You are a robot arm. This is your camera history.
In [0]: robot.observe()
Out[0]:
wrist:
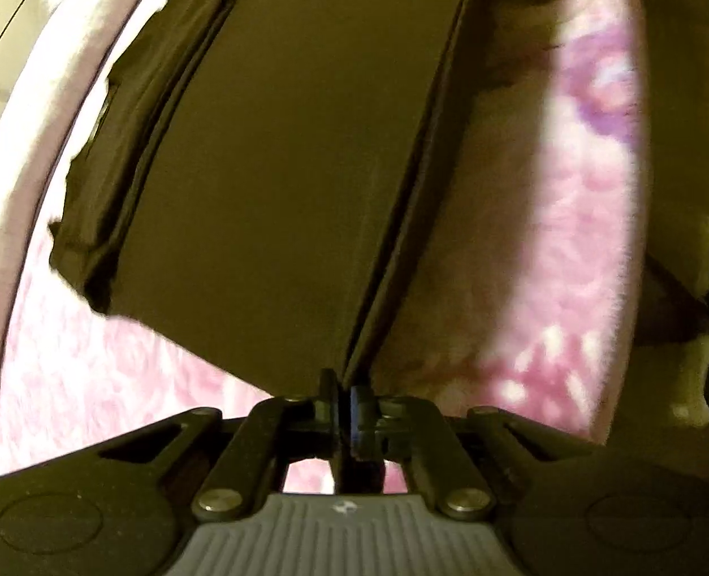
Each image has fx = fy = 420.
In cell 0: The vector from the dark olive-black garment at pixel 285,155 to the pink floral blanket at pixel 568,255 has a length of 0.193 m.
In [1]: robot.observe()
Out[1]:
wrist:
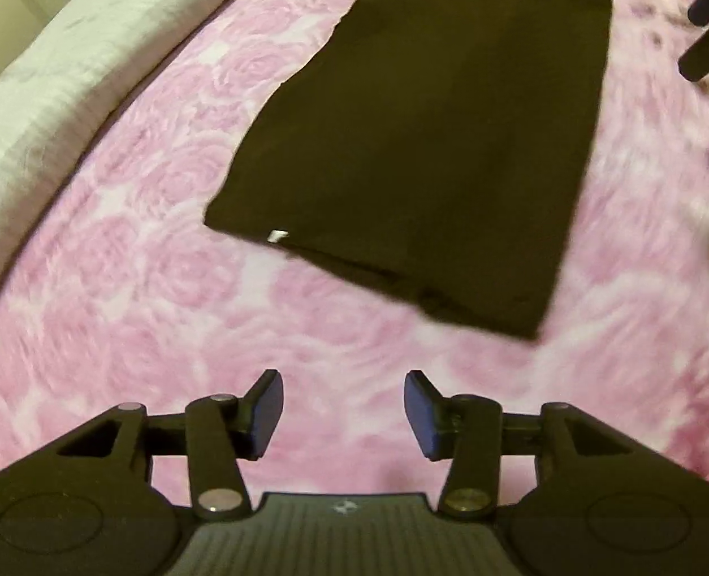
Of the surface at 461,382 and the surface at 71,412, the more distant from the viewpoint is the surface at 71,412.
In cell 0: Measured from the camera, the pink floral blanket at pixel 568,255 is 0.197 m away.
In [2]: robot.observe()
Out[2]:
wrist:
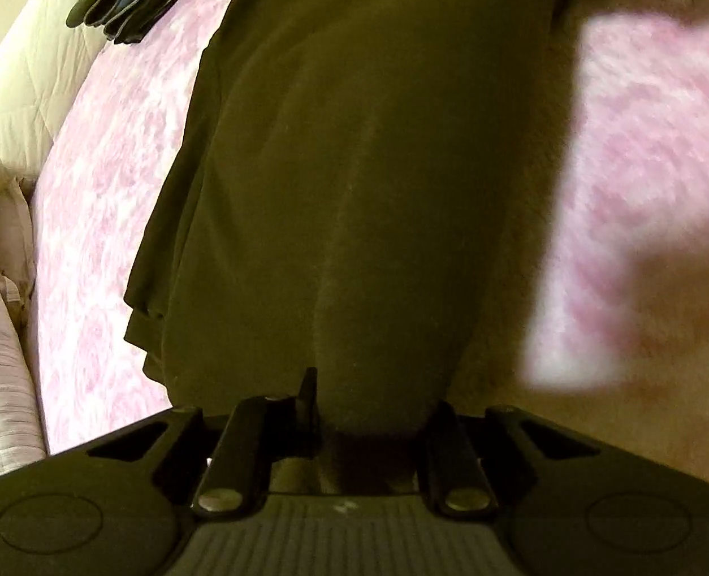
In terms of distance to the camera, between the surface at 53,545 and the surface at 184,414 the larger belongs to the surface at 184,414.
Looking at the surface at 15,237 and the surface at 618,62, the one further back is the surface at 15,237.
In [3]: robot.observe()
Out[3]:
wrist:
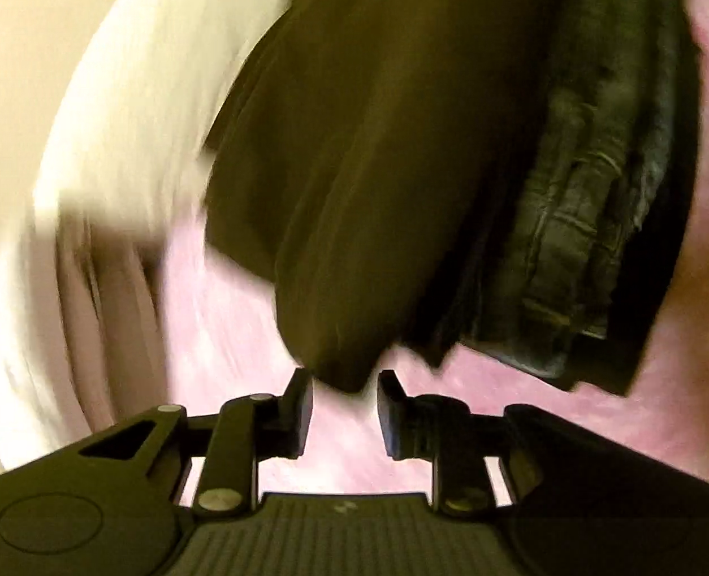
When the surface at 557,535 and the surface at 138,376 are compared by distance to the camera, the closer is the surface at 557,535.
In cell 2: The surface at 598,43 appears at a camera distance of 0.150 m.
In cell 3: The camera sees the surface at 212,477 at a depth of 0.066 m.
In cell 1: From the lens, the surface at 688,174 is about 0.282 m away.
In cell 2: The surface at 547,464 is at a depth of 0.067 m.
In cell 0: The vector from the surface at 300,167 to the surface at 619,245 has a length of 0.197 m.
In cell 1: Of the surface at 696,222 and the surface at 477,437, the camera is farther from the surface at 696,222.
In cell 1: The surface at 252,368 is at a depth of 0.333 m.
